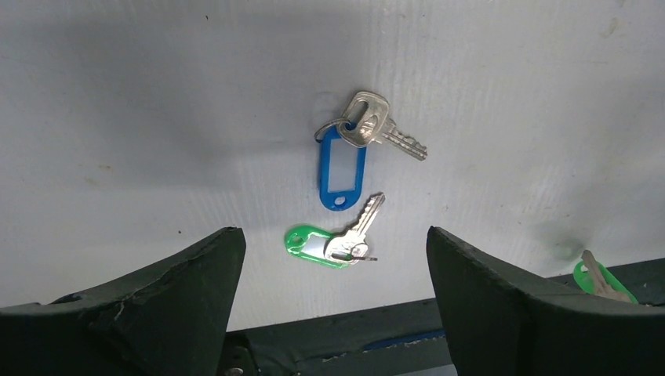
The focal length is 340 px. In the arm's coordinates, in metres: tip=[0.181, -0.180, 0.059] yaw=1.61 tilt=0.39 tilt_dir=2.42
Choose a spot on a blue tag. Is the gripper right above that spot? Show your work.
Blue tag: pixel (343, 164)
Spot straight below the gripper: (316, 190)
Gap right in the picture ≈ 0.015 m
Gap up in the picture ≈ 0.013 m
Picture right, in the arm's axes = (cos(yaw), sin(yaw)) = (cos(1.61), sin(1.61)) = (-0.039, 0.999)
Picture up, in the arm's axes = (-sin(yaw), cos(yaw)) = (-0.999, -0.039)
Move = gap right × picture right + gap up × picture up = 0.015 × (-0.039, 0.999) + 0.013 × (-0.999, -0.039) = (-0.014, 0.014) m
Target = tip + move = (0.181, -0.180) + (-0.014, 0.014) = (0.167, -0.166) m
Length of the move = √((-0.014)² + 0.014²) = 0.01980 m
Lined up (within 0.02 m)? 0.01980 < 0.02, so yes
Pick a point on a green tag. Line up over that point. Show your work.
Green tag: pixel (321, 245)
Spot straight below the gripper: (316, 190)
Gap right in the picture ≈ 0.002 m
Gap up in the picture ≈ -0.042 m
Picture right, in the arm's axes = (cos(yaw), sin(yaw)) = (cos(1.61), sin(1.61)) = (-0.039, 0.999)
Picture up, in the arm's axes = (-sin(yaw), cos(yaw)) = (-0.999, -0.039)
Move = gap right × picture right + gap up × picture up = 0.002 × (-0.039, 0.999) + (-0.042) × (-0.999, -0.039) = (0.042, 0.004) m
Target = tip + move = (0.181, -0.180) + (0.042, 0.004) = (0.223, -0.176) m
Length of the move = √(0.042² + 0.004²) = 0.042 m
Lined up before moving (within 0.02 m)? 0.042 ≥ 0.02, so no
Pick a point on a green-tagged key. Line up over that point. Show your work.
Green-tagged key: pixel (595, 278)
Spot straight below the gripper: (316, 190)
Gap right in the picture ≈ 0.189 m
Gap up in the picture ≈ -0.084 m
Picture right, in the arm's axes = (cos(yaw), sin(yaw)) = (cos(1.61), sin(1.61)) = (-0.039, 0.999)
Picture up, in the arm's axes = (-sin(yaw), cos(yaw)) = (-0.999, -0.039)
Move = gap right × picture right + gap up × picture up = 0.189 × (-0.039, 0.999) + (-0.084) × (-0.999, -0.039) = (0.077, 0.192) m
Target = tip + move = (0.181, -0.180) + (0.077, 0.192) = (0.258, 0.012) m
Length of the move = √(0.077² + 0.192²) = 0.207 m
Lined up before moving (within 0.02 m)? 0.207 ≥ 0.02, so no
